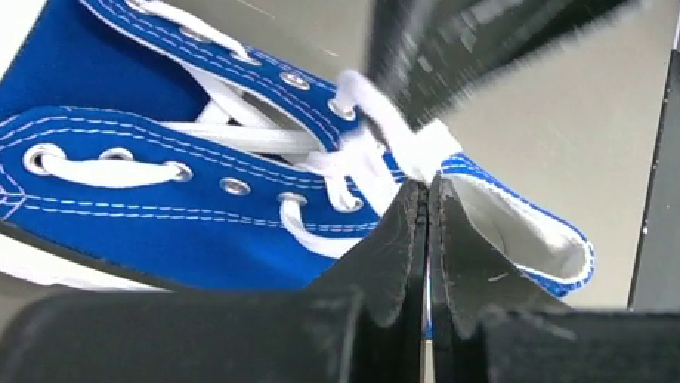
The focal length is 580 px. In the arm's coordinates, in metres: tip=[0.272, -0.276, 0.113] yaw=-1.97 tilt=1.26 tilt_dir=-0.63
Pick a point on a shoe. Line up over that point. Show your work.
Shoe: at (136, 148)
Going straight down, the gripper lands at: (357, 212)
Offset right in the image ≈ -0.064 m
Offset up in the image ≈ 0.014 m
Image right, in the arm's axes = (cos(yaw), sin(yaw)) = (cos(-1.97), sin(-1.97)) = (-0.389, -0.921)
Image up, in the arm's axes = (-sin(yaw), cos(yaw)) = (0.921, -0.389)
Move = offset right × image right + offset up × image up = -0.064 × (-0.389, -0.921) + 0.014 × (0.921, -0.389) = (0.038, 0.053) m
Target = tip + move = (0.272, -0.276) + (0.038, 0.053) = (0.310, -0.223) m
Distance to move = √(0.038² + 0.053²) = 0.065 m
Lined up before moving (within 0.02 m)? 0.065 ≥ 0.02, so no
